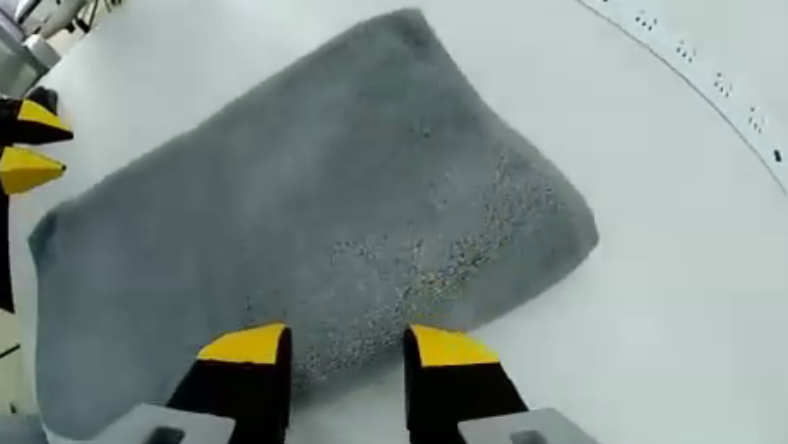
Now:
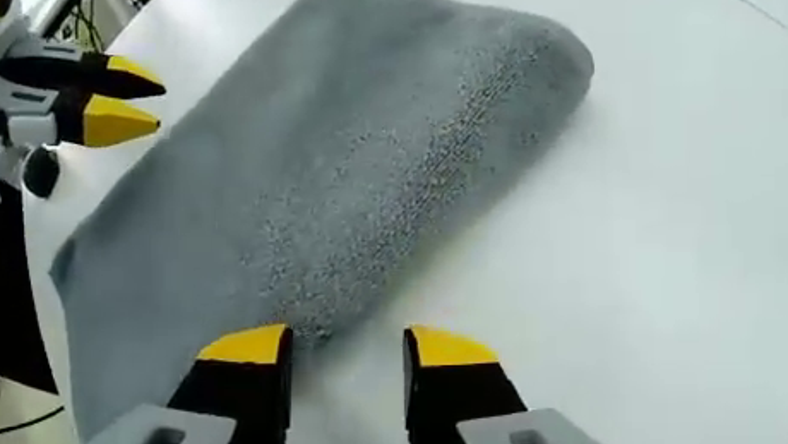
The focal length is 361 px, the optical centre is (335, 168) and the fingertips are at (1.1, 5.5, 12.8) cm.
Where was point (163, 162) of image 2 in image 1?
[148, 176]
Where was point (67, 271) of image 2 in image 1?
[46, 247]
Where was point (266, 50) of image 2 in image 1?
[280, 92]
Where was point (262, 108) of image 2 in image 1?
[264, 158]
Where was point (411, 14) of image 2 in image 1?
[439, 107]
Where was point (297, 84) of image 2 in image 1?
[304, 145]
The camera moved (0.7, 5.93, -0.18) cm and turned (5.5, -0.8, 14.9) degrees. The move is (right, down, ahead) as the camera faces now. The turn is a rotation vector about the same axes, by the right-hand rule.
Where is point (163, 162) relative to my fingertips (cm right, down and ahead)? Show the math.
Match in image 1: (148, 176)
Lens distortion: large, but it has little effect on this depth
Without the rotation = (148, 176) rotated by (-5.5, 0.8, -14.9) degrees = (165, 258)
Disparity in y = 258 - 162 = 96 px
Pixels from centre = 258 - 168 = 90 px
Depth = (focal length * move down - pixels from centre * move ahead) / disparity = (361 * 5.93 - 90 * (-0.18)) / 96 = (2140.73 - (-16.2)) / 96 = 2156.93 / 96 = 22.5 cm
Right of the camera: about -11.7 cm
Down from the camera: about -0.4 cm
Offset = (right, down, depth) - fingertips = (-11.7, -0.4, 22.5) - (1.1, 5.5, 12.8) = (-12.8, -5.9, 9.7) cm
Between the fingers? no
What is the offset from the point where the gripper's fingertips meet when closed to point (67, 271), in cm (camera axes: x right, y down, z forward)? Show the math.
Match in image 1: (46, 247)
Lens distortion: too large to triangulate
Depth: about 21.7 cm
Right of the camera: about -21.0 cm
Down from the camera: about 8.1 cm
Offset = (right, down, depth) - fingertips = (-21.0, 8.1, 21.7) - (1.1, 5.5, 12.8) = (-22.1, 2.6, 8.9) cm
Between the fingers? no
